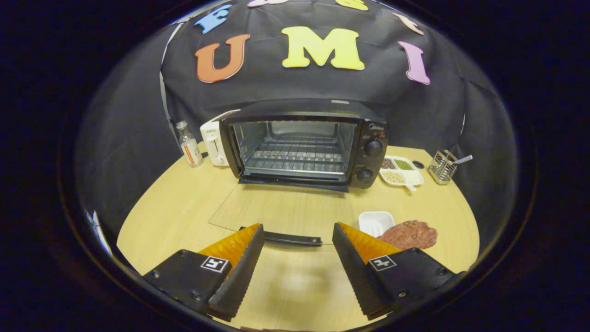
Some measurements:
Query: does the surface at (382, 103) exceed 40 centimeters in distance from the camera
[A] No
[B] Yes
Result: B
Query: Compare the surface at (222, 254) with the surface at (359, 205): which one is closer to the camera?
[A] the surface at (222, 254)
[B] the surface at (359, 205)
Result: A
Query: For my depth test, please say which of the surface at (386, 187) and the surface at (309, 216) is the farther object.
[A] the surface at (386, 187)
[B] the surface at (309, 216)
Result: A
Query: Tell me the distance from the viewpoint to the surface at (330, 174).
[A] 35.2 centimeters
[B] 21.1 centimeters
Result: A
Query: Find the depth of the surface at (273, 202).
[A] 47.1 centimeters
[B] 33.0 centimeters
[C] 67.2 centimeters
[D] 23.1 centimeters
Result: B
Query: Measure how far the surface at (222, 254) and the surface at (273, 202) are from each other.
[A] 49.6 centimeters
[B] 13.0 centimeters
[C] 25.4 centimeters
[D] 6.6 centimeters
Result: C
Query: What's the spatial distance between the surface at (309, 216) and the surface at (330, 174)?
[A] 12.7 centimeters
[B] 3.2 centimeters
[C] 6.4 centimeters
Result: A
